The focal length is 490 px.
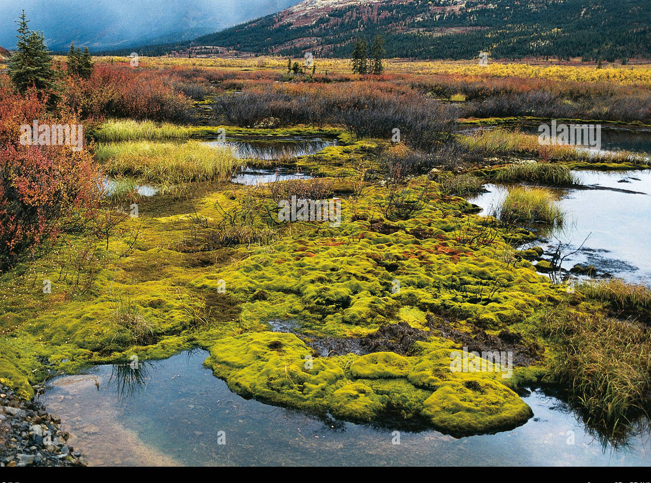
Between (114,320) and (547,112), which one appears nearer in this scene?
(114,320)

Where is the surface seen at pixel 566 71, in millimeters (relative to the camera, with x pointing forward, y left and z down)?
(45360, -22188, -15609)

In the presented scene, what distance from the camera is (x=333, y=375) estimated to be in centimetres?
519

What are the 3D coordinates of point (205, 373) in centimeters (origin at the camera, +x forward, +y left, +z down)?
(527, 131, 145)

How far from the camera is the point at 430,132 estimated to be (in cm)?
1786

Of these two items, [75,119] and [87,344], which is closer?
[87,344]

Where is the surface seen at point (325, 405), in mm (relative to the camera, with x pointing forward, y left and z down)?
(4790, 2, 1611)

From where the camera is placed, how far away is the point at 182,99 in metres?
21.4

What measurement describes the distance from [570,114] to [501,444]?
25.3m

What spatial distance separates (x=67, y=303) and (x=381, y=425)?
440 centimetres

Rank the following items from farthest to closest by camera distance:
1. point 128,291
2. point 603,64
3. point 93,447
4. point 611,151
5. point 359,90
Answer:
point 603,64
point 359,90
point 611,151
point 128,291
point 93,447

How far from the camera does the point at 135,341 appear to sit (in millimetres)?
5728

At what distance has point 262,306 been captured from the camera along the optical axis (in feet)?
22.1

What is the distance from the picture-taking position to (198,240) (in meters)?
8.93

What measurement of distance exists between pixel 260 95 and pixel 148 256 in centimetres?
1807

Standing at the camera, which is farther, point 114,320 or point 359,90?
point 359,90

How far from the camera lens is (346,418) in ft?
15.3

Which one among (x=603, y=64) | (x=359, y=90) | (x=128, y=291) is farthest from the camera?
(x=603, y=64)

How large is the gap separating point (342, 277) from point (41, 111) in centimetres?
972

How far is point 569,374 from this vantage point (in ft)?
17.5

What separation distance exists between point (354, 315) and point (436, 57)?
253 ft

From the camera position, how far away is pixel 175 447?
4111 mm
